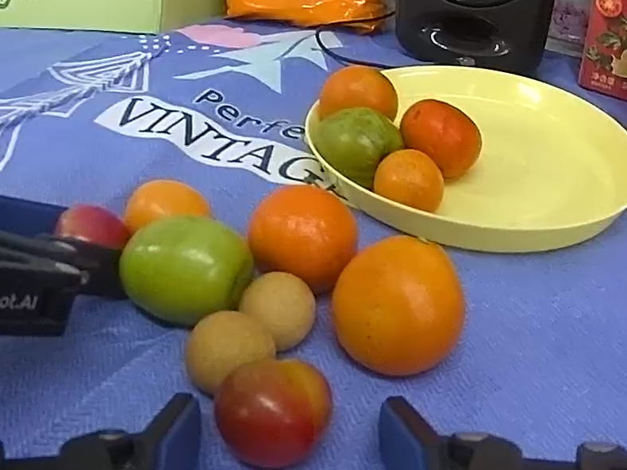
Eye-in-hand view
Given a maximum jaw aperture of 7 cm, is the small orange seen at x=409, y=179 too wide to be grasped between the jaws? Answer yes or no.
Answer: No
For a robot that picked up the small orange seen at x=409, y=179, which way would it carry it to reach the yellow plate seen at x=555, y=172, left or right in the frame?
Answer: right
